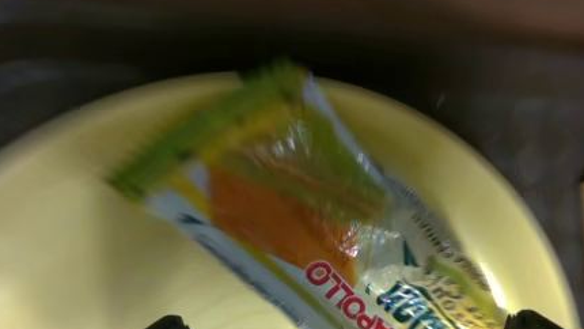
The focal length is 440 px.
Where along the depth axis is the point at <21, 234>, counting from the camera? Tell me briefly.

From where the picture was taken, the point at <21, 234> is about 110 mm away.

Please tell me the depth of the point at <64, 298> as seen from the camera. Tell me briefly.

In this image, the depth of the point at <64, 298> is roughly 119 mm.

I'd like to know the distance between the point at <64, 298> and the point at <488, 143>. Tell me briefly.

Going straight from the point at <64, 298> to the point at <488, 143> covers 134 mm.

